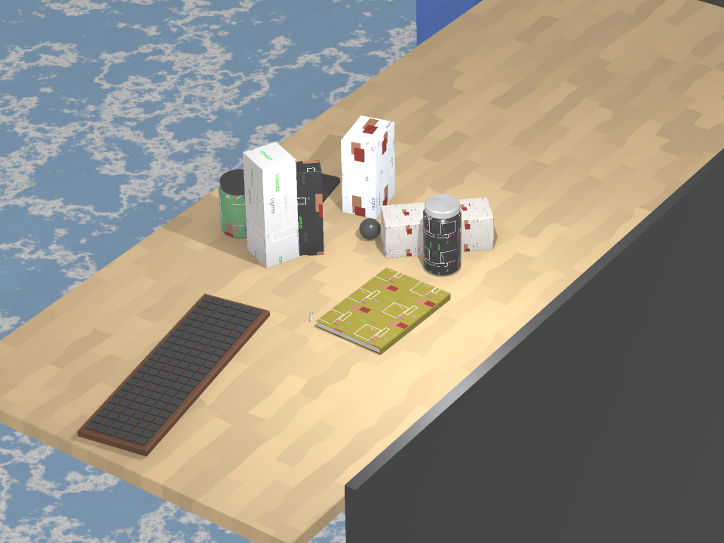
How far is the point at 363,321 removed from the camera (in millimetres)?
4166

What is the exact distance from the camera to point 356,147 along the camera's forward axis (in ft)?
14.40

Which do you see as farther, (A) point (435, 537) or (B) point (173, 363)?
(B) point (173, 363)

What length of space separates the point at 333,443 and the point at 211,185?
2.48 m

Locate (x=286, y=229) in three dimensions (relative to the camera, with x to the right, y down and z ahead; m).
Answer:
(-0.135, -0.075, 4.311)

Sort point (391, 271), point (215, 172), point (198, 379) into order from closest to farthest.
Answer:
point (198, 379) → point (391, 271) → point (215, 172)

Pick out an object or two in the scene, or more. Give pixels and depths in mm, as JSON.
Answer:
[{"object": "jar", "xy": [442, 234], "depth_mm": 4247}]

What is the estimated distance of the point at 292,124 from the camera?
656.9cm

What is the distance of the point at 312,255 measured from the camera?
4362 millimetres

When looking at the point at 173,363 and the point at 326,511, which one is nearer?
the point at 326,511

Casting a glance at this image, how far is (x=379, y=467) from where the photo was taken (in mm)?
3567

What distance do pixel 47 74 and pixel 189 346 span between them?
2.86 m

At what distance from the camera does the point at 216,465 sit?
152.07 inches

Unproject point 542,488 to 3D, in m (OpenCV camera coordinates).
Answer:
(0.307, 0.369, 4.080)

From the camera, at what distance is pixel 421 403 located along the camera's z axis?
13.091ft

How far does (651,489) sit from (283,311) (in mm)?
810

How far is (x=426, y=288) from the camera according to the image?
4.25m

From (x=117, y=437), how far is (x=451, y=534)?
0.56 m
